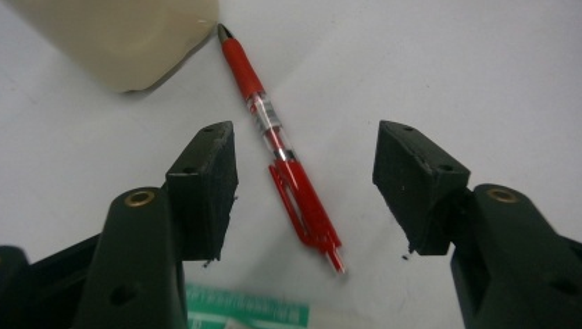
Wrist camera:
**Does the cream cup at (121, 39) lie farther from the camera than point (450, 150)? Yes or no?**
No

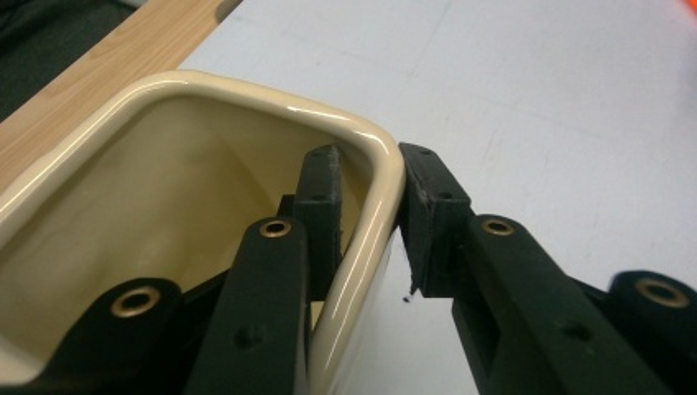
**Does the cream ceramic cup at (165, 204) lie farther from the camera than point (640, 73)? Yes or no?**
No

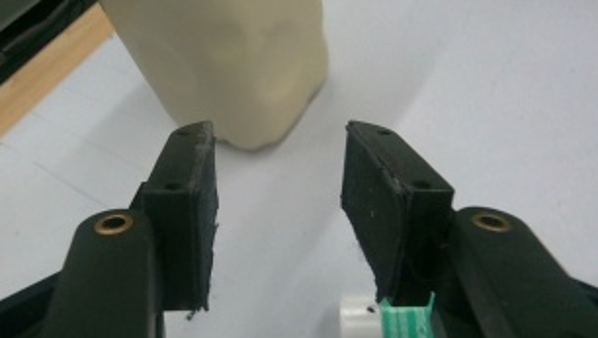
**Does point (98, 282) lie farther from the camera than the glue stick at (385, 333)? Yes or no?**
No

